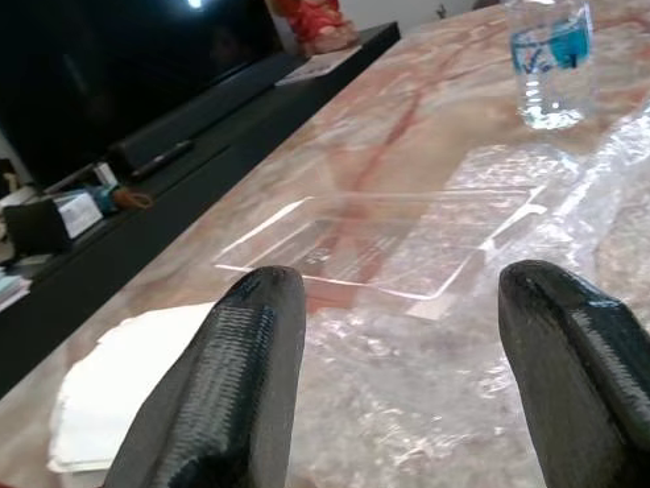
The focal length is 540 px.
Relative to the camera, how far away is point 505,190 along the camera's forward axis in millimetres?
305

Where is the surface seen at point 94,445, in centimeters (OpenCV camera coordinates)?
(-9.7, 8.4, 23.2)

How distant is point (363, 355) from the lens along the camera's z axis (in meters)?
0.228

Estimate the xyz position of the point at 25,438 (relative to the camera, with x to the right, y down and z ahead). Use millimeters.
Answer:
(-157, 102, 294)

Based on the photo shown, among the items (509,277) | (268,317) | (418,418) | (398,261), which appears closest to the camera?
(268,317)

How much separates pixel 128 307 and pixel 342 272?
0.569 feet

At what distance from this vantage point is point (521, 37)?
1.136ft

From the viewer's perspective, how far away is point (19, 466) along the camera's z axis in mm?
274

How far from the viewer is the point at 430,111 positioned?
1.650 feet

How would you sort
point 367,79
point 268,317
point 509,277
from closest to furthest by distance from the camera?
point 268,317 < point 509,277 < point 367,79

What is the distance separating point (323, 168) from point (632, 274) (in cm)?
30.0

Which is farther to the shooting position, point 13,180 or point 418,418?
point 13,180

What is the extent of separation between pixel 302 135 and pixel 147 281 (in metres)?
0.255

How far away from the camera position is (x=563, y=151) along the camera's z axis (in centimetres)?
33.2

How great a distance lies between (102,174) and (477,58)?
988 mm

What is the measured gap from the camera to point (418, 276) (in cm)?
26.3

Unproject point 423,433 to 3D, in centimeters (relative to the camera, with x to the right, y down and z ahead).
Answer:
(3.5, 6.6, 18.6)

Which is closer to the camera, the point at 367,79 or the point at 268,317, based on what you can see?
the point at 268,317

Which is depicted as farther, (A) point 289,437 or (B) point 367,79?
(B) point 367,79

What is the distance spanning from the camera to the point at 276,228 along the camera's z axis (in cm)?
38.8

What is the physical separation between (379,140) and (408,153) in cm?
6.3

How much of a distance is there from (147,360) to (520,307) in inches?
8.65

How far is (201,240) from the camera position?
1.442 ft
